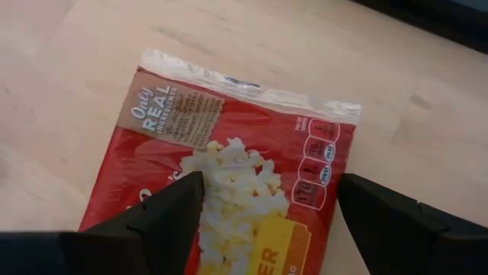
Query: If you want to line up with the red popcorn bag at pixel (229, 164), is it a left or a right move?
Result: Left
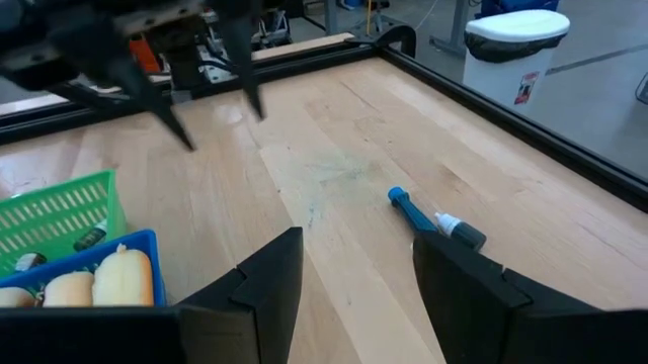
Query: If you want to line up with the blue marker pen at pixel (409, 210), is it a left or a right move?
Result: Right
